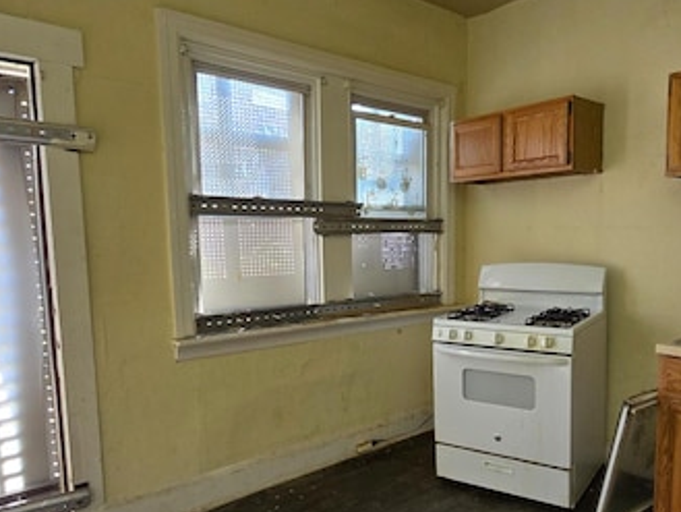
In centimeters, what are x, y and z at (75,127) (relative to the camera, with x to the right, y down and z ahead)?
(-102, -50, 248)

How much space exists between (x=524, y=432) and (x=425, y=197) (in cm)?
174

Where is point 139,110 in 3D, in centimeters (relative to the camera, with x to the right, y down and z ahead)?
(-83, -62, 265)

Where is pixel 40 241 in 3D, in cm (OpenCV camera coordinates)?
(-118, -4, 251)

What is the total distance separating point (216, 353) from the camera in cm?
284

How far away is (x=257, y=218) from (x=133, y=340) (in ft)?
2.75

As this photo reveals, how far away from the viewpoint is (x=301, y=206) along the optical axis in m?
3.08

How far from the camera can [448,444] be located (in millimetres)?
2806

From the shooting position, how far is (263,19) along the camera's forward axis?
116 inches

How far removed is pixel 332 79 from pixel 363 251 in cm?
100

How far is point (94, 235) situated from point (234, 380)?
36.9 inches

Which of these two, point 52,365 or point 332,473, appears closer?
point 52,365

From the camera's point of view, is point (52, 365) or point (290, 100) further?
point (290, 100)

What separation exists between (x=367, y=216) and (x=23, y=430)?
1.96 m

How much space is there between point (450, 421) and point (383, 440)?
2.35 feet

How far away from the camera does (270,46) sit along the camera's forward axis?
116 inches

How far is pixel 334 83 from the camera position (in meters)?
3.18

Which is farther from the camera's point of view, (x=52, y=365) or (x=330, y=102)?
(x=330, y=102)

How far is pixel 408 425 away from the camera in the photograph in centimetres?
350

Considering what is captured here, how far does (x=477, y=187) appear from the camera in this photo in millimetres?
3690

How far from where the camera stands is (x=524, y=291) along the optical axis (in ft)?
10.5
